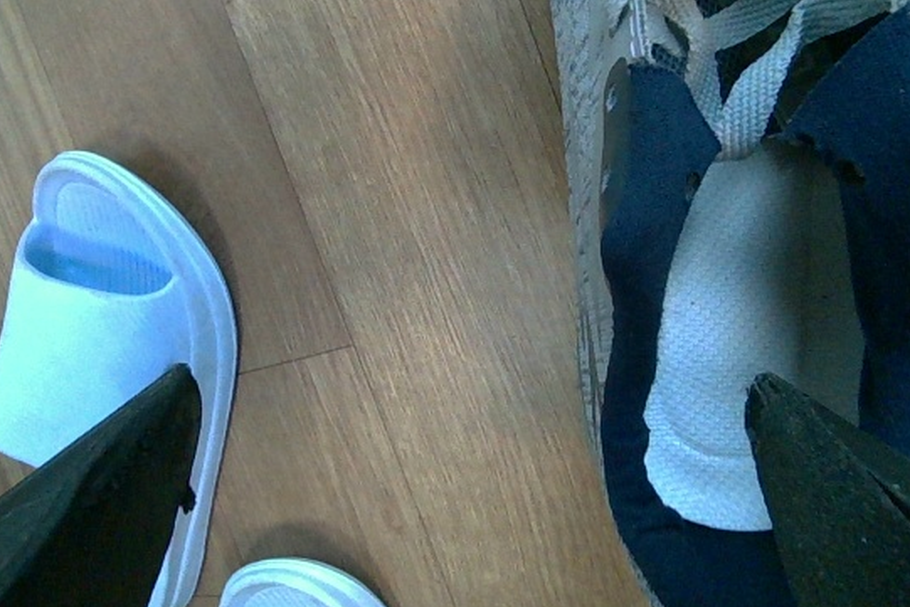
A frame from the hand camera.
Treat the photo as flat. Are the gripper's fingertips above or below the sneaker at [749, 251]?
below
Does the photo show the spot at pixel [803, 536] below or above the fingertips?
below
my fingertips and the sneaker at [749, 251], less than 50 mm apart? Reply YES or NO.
NO
